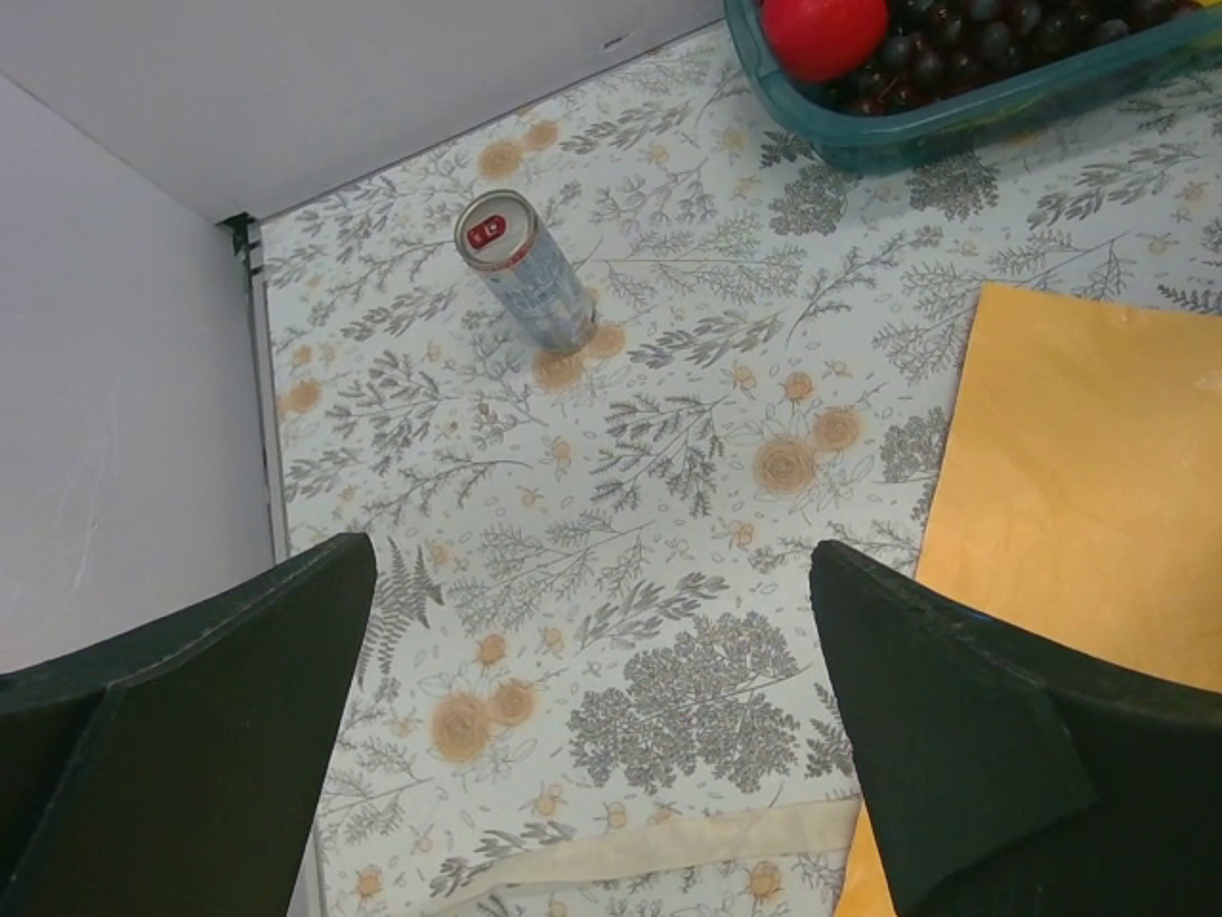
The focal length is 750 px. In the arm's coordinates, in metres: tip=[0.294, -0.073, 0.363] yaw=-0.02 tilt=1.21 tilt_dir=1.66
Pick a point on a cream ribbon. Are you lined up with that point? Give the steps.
Cream ribbon: at (808, 826)
Where the gripper would land if lowered straight down: (737, 661)
Gap right in the image: about 0.037 m
Gap up in the image: about -0.093 m
Image right, in the arm's axes = (cos(yaw), sin(yaw)) = (cos(-0.02), sin(-0.02)) = (1.000, -0.020)
Image up, in the arm's axes = (-sin(yaw), cos(yaw)) = (0.020, 1.000)
Move = gap right * image right + gap up * image up = 0.037 * (1.000, -0.020) + (-0.093) * (0.020, 1.000) = (0.035, -0.094) m
Goal = tip + move = (0.294, -0.073) + (0.035, -0.094) = (0.329, -0.167) m
Distance to move = sqrt(0.035^2 + (-0.094)^2) = 0.100 m
Lined up (within 0.02 m)? 0.100 >= 0.02, so no
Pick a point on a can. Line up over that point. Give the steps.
Can: at (503, 237)
Where the gripper would land if lowered straight down: (737, 661)
Gap right in the image: about -0.114 m
Gap up in the image: about 0.235 m
Image right, in the arm's axes = (cos(yaw), sin(yaw)) = (cos(-0.02), sin(-0.02)) = (1.000, -0.020)
Image up, in the arm's axes = (-sin(yaw), cos(yaw)) = (0.020, 1.000)
Move = gap right * image right + gap up * image up = -0.114 * (1.000, -0.020) + 0.235 * (0.020, 1.000) = (-0.109, 0.237) m
Goal = tip + move = (0.294, -0.073) + (-0.109, 0.237) = (0.185, 0.164) m
Distance to move = sqrt((-0.109)^2 + 0.237^2) = 0.261 m
Already lined up (within 0.02 m)? 0.261 >= 0.02, so no
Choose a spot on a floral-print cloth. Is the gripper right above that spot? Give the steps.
Floral-print cloth: at (592, 660)
Where the gripper would land if lowered straight down: (737, 661)
Gap right in the image: about -0.094 m
Gap up in the image: about 0.002 m
Image right, in the arm's axes = (cos(yaw), sin(yaw)) = (cos(-0.02), sin(-0.02)) = (1.000, -0.020)
Image up, in the arm's axes = (-sin(yaw), cos(yaw)) = (0.020, 1.000)
Move = gap right * image right + gap up * image up = -0.094 * (1.000, -0.020) + 0.002 * (0.020, 1.000) = (-0.094, 0.004) m
Goal = tip + move = (0.294, -0.073) + (-0.094, 0.004) = (0.200, -0.069) m
Distance to move = sqrt((-0.094)^2 + 0.004^2) = 0.094 m
Lined up (within 0.02 m)? 0.094 >= 0.02, so no
